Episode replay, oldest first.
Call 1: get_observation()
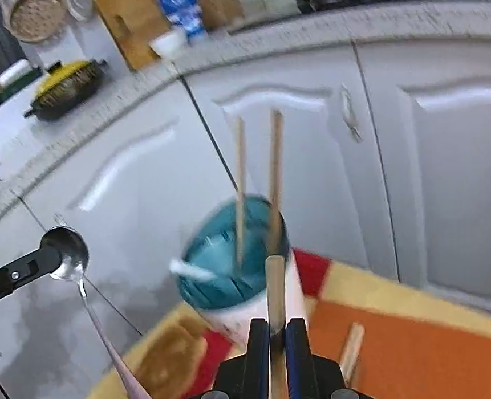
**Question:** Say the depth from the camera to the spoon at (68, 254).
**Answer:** 23.0 centimeters.

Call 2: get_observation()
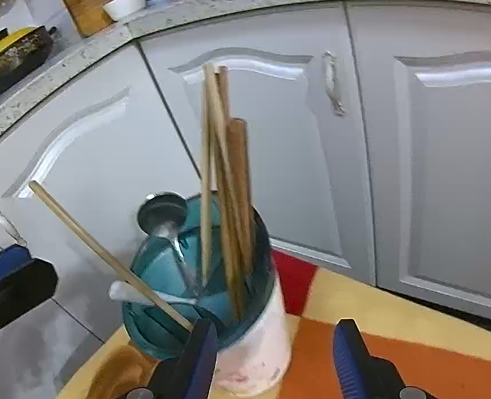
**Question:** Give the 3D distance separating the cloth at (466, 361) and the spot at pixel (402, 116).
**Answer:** 35.9 centimeters.

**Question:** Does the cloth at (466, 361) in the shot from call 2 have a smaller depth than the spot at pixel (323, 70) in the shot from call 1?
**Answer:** Yep.

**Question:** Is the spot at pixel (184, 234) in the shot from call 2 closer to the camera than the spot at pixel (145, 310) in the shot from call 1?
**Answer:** Yep.

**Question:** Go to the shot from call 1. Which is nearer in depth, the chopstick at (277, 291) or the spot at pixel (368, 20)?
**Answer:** The chopstick at (277, 291).

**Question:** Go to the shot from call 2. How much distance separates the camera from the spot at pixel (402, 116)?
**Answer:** 47.1 centimeters.

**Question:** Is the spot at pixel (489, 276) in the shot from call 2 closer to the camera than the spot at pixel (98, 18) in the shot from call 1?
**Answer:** Yep.

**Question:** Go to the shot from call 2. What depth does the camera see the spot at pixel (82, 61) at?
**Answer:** 56.0 centimeters.

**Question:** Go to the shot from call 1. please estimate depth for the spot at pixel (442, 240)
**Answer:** 63.6 centimeters.

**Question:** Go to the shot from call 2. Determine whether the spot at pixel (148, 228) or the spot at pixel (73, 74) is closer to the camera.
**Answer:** The spot at pixel (148, 228).

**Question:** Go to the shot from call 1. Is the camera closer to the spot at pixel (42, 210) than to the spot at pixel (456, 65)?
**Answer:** Nope.

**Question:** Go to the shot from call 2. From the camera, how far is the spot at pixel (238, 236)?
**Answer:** 24.5 centimeters.

